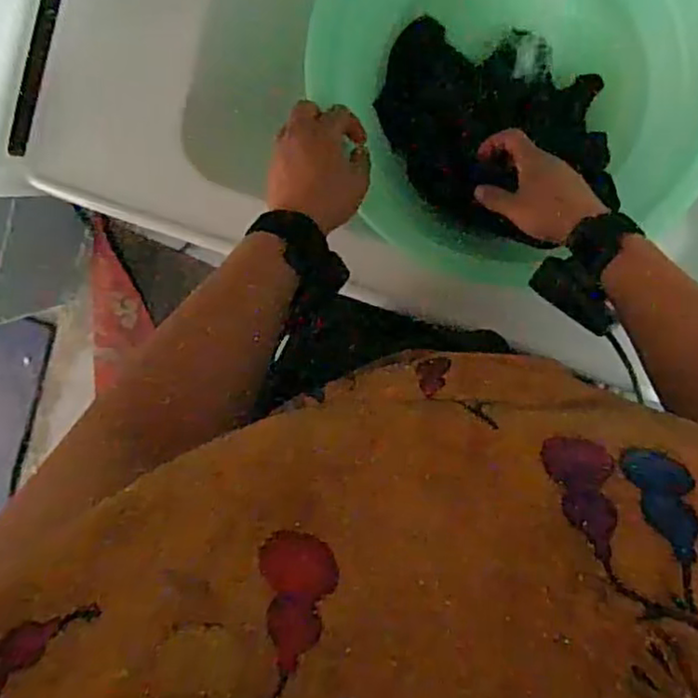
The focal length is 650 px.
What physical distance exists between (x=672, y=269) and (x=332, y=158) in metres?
0.261

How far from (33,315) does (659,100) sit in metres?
1.360

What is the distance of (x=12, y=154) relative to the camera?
56.6 centimetres

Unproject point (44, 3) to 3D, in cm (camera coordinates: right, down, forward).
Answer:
(-25.4, -29.3, 54.1)

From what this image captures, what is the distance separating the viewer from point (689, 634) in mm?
167

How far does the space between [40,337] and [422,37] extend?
1.233m

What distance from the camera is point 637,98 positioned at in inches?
22.22

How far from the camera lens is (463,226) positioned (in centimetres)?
60.7

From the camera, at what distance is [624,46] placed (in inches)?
22.24

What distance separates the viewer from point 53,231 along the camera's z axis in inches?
56.45

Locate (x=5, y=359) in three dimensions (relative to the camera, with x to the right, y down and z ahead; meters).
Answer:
(-0.742, 0.009, 1.515)

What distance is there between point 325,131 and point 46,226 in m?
1.105

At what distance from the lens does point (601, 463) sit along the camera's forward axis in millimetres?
200

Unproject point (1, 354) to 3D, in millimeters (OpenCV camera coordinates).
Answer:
(-745, -4, 1502)

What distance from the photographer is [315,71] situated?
0.519 m

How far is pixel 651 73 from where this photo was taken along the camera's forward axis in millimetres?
546

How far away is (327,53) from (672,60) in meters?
0.298
